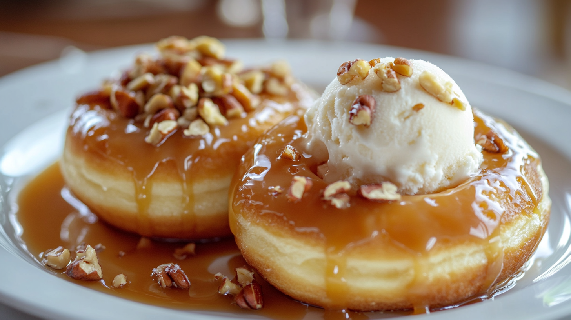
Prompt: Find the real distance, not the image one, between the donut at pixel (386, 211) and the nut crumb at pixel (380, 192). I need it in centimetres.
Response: Straight line: 0.6 cm.

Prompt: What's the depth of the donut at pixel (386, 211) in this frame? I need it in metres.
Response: I'd estimate 0.221 m.

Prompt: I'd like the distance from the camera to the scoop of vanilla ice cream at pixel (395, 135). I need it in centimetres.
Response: 23.0 cm, roughly.

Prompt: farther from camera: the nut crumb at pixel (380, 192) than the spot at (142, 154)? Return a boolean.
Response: False

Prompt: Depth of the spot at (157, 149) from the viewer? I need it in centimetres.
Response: I'd say 26.4 cm.

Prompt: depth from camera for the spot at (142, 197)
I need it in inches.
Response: That's 10.4 in.

